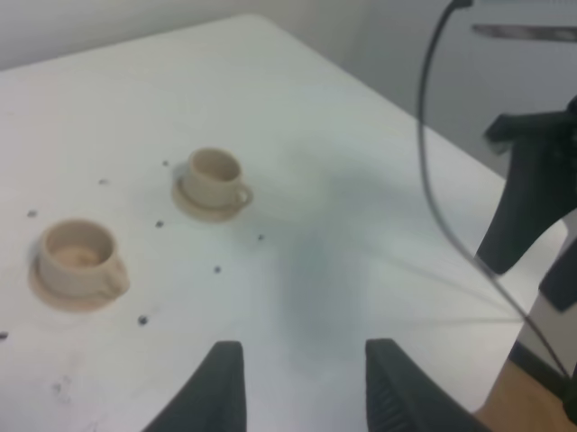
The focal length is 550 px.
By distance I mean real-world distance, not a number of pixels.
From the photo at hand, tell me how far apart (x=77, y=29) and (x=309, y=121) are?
30.8cm

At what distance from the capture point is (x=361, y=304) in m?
0.528

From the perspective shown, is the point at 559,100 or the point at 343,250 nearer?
the point at 343,250

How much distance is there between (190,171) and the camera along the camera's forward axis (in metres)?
0.529

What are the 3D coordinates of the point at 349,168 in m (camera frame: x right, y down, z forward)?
(0.076, -0.055, 0.677)

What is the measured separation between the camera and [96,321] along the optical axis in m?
0.412

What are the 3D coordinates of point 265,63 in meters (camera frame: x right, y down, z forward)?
(-0.032, -0.216, 0.791)

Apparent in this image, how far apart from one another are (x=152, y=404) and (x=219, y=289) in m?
0.124

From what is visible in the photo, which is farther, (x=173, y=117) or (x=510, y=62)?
(x=510, y=62)

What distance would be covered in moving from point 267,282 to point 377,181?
23.7 cm

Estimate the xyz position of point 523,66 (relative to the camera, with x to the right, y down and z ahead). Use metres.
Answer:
(0.392, -0.245, 0.923)

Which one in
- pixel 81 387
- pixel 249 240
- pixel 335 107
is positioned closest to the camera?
pixel 81 387

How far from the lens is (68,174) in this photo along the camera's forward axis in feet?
1.702

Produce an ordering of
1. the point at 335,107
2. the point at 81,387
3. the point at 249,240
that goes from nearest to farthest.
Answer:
the point at 81,387, the point at 249,240, the point at 335,107

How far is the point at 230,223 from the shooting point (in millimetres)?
542

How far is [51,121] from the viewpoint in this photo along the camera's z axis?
56.8cm

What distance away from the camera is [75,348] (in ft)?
1.282

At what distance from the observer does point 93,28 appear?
2.271ft

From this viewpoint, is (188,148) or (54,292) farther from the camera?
(188,148)

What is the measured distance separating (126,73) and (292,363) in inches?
16.22

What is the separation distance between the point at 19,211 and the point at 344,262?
30.4 centimetres

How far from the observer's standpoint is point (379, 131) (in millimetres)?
758

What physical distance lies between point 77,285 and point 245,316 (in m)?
0.137
